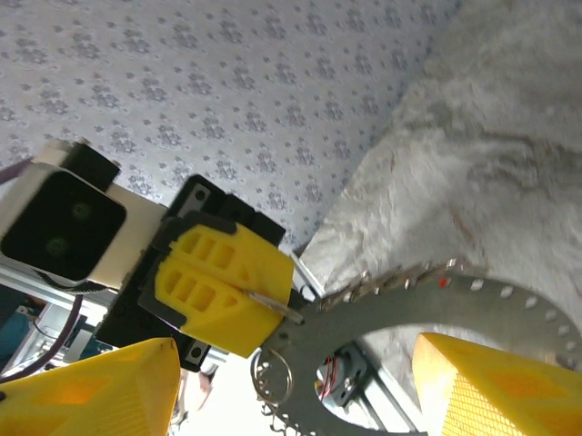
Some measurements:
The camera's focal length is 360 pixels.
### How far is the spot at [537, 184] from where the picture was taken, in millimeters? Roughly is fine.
379 mm

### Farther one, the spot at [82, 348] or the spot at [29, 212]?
the spot at [82, 348]

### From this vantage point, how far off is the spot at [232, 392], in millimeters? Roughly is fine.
724 mm

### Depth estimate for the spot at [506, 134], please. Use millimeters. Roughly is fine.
452 mm

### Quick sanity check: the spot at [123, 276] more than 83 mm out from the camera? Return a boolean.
true

